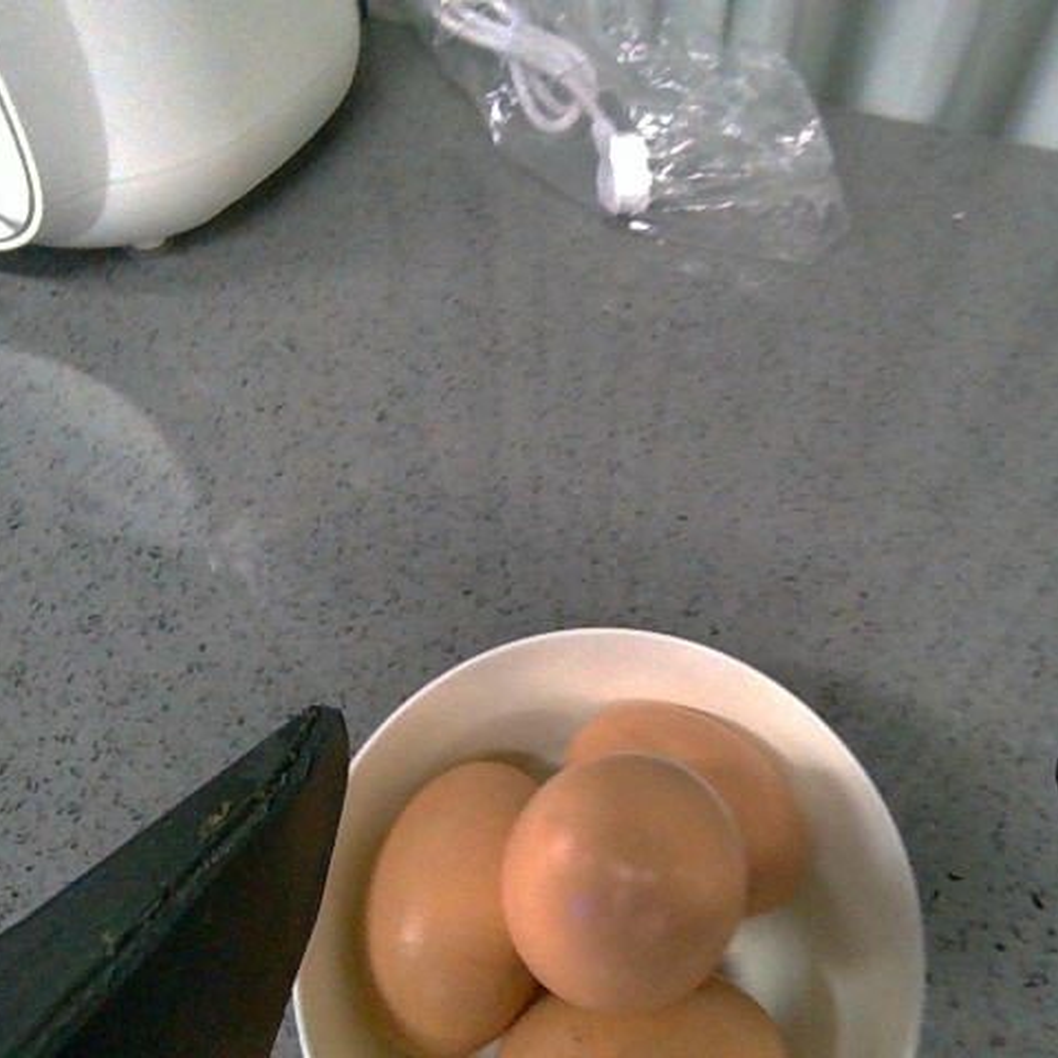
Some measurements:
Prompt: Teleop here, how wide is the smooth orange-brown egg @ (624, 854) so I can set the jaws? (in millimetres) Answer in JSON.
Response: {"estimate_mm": 41}

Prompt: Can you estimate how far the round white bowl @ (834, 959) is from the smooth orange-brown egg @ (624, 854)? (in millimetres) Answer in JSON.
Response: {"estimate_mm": 71}

